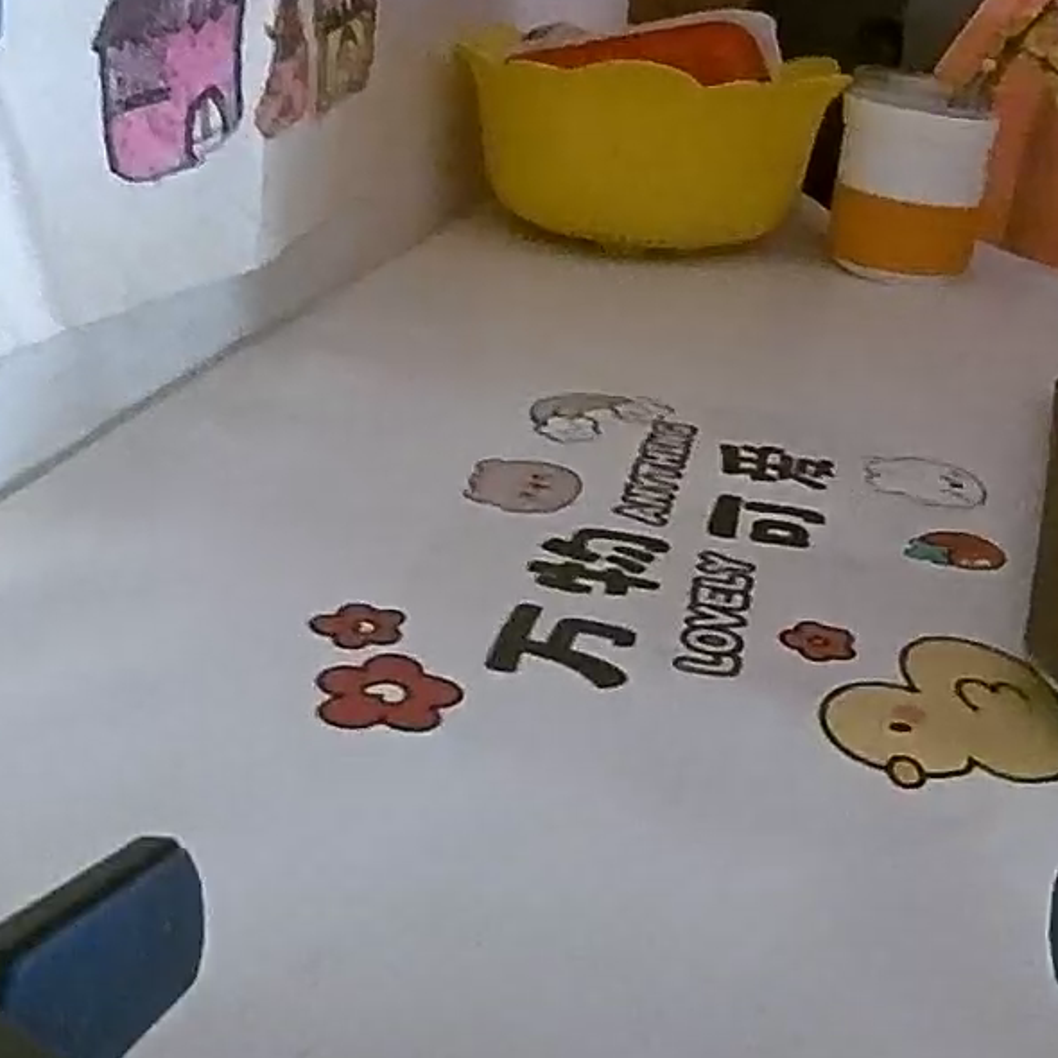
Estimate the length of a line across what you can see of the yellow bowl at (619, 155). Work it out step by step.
Actual size ≈ 16.5 cm
Edge pixels: (482, 133), (806, 162)
Size in the image = √((806 − 482)² + (162 − 133)²) = 325 px
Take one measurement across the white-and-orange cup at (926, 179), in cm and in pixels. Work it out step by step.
Actual size ≈ 7.6 cm
Edge pixels: (838, 169), (983, 186)
Size in the image = √((983 − 838)² + (186 − 169)²) = 146 px
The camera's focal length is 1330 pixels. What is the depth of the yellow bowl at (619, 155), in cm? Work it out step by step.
Depth = focal length × actual size ÷ size in the image = 1330 × 16.5 ÷ 325 = 67.5 cm
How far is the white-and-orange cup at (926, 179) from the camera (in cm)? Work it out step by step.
Depth = focal length × actual size ÷ size in the image = 1330 × 7.6 ÷ 146 = 69.2 cm
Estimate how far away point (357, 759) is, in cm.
25.6
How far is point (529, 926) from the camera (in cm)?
21.7
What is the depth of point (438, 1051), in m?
0.19
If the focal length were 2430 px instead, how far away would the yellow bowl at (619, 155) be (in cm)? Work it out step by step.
Depth = focal length × actual size ÷ size in the image = 2430 × 16.5 ÷ 325 = 123.4 cm
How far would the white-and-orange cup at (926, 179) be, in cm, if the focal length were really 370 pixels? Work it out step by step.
Depth = focal length × actual size ÷ size in the image = 370 × 7.6 ÷ 146 = 19.3 cm
